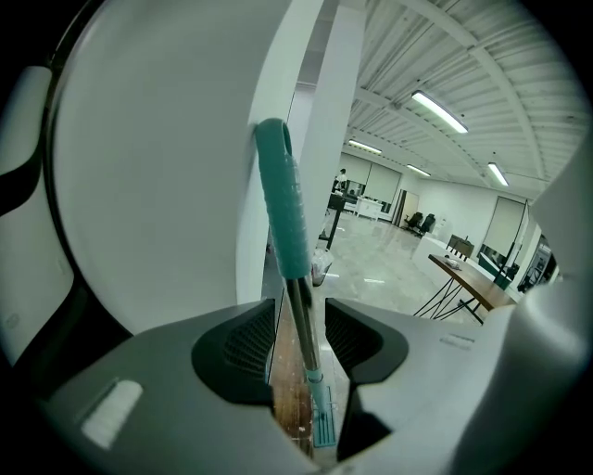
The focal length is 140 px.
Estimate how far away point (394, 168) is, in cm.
454.2
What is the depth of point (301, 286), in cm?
9.2
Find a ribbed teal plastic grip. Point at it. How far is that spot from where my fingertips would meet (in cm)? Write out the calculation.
Where the fingertips would meet: pixel (308, 296), depth ≈ 11.0 cm
Ribbed teal plastic grip: pixel (279, 169), depth ≈ 7.1 cm
Ahead = object depth - fingertip depth = 7.1 - 11.0 = -3.9 cm
Right of the fingertips ≈ -1.9 cm
Down from the fingertips ≈ -8.8 cm
Distance = √(ahead² + right² + down²) = √((-3.9)² + (-1.9)² + (-8.8)²) = 9.8 cm
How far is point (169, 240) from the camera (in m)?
0.073
